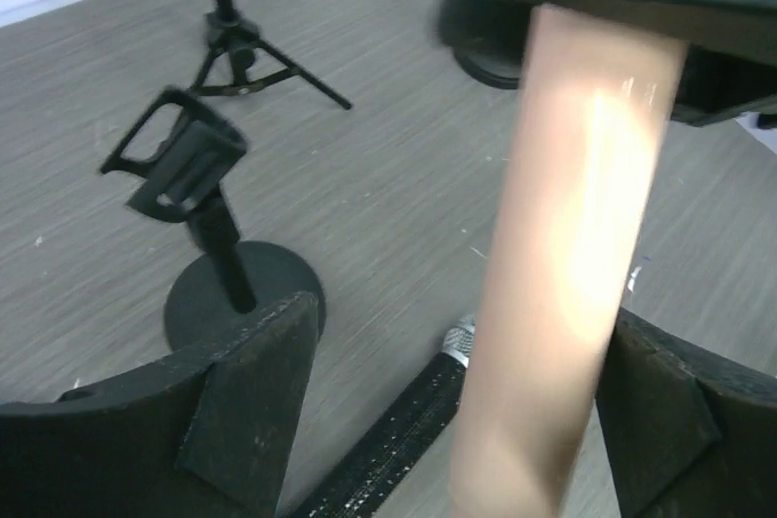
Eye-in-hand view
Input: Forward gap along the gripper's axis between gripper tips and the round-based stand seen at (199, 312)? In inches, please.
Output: 4.1
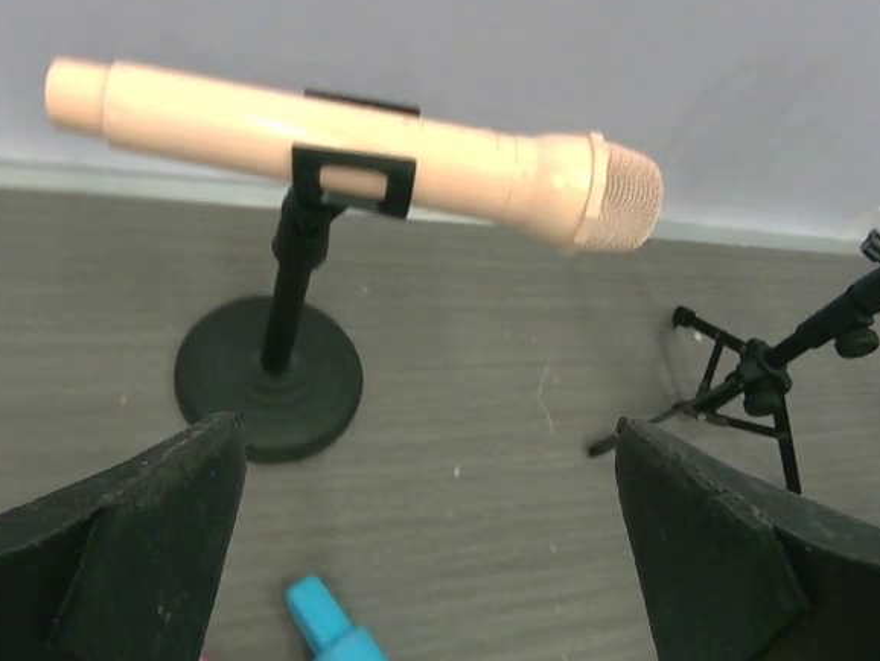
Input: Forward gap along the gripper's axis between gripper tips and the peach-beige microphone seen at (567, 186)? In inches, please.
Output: 4.9
